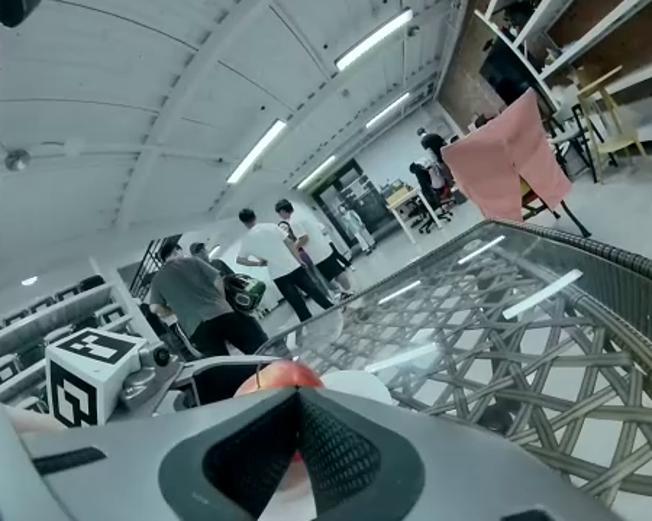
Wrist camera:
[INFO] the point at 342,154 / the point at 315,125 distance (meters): 1.39
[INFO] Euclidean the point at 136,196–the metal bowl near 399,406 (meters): No metal bowl visible.
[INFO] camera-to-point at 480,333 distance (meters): 0.17
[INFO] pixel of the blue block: Not in the image.
